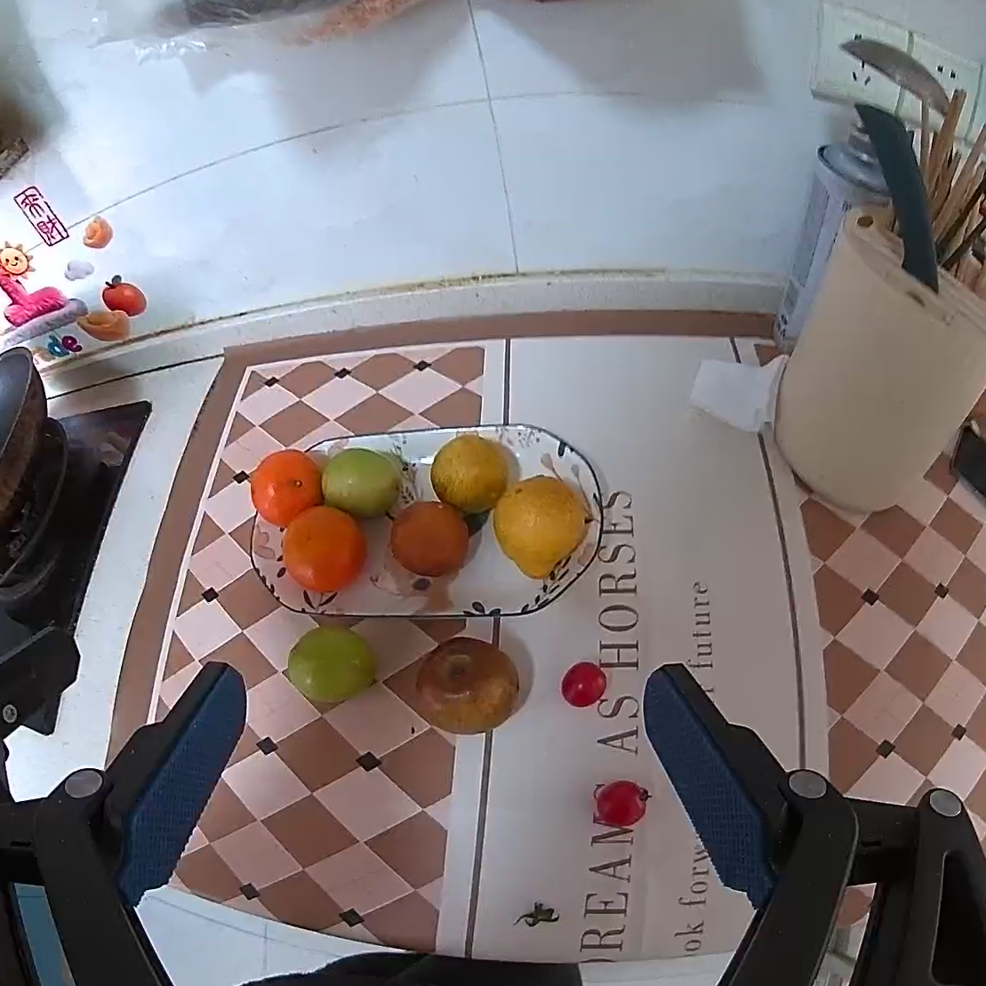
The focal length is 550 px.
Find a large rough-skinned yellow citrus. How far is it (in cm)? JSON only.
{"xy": [537, 518], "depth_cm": 34.8}
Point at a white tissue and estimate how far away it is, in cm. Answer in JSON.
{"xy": [740, 394], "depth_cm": 42.2}
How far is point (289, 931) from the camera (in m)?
0.305
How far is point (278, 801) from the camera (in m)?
0.355
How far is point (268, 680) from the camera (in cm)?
40.2
